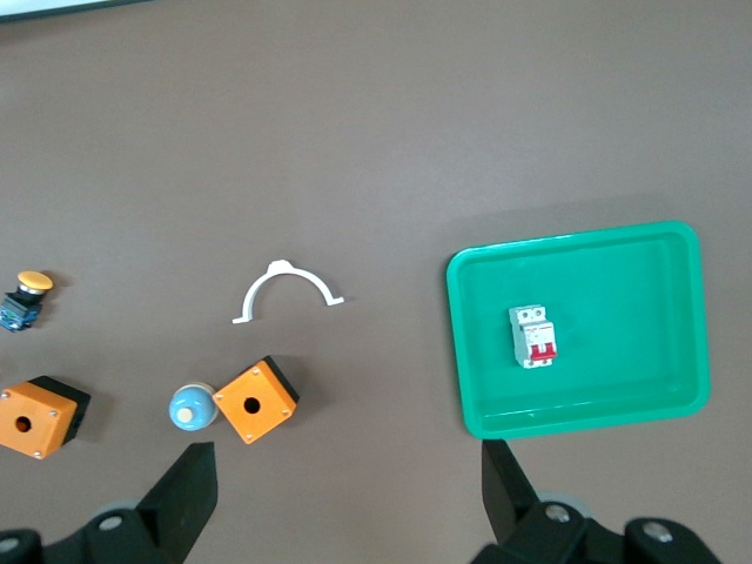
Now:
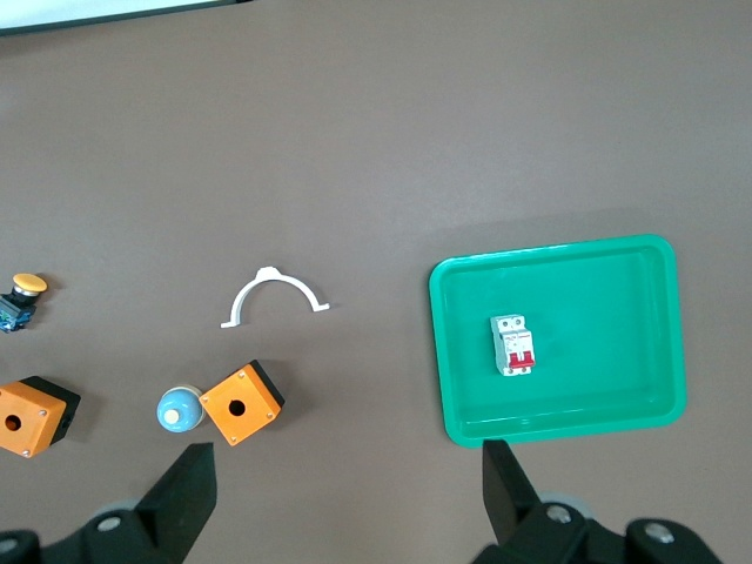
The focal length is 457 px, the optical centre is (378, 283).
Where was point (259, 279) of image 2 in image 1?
[270, 273]
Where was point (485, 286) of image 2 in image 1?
[503, 276]
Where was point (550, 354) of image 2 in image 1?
[570, 344]
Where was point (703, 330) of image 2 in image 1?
[727, 318]
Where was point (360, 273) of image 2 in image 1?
[374, 265]
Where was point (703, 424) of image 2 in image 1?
[726, 414]
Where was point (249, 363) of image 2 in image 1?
[263, 359]
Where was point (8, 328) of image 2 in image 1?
[15, 327]
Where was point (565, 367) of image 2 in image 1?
[586, 357]
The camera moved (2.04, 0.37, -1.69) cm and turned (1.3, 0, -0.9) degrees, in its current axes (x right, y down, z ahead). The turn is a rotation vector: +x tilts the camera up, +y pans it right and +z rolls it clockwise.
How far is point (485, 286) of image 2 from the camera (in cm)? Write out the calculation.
Match in image 1: (503, 276)
Lens distortion: small
With the camera's turn undone = (503, 276) rotated by (-1.3, 0, 0.9) degrees = (503, 288)
Parallax in x = 503 - 485 = 18 px
Pixels from centre = 503 - 378 = 125 px
Depth = (focal length * move right - pixels from centre * move ahead) / parallax = (457 * 2.04 - 125 * (-1.69)) / 18 = (932.28 - (-211.25)) / 18 = 1143.53 / 18 = 63.5 cm
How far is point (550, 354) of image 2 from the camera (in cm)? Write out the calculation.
Match in image 1: (570, 344)
Lens distortion: small
With the camera's turn undone = (570, 344) rotated by (-1.3, 0, 0.9) degrees = (570, 358)
Parallax in x = 570 - 550 = 20 px
Pixels from centre = 570 - 378 = 192 px
Depth = (focal length * move right - pixels from centre * move ahead) / parallax = (457 * 2.04 - 192 * (-1.69)) / 20 = (932.28 - (-324.48)) / 20 = 1256.76 / 20 = 62.8 cm
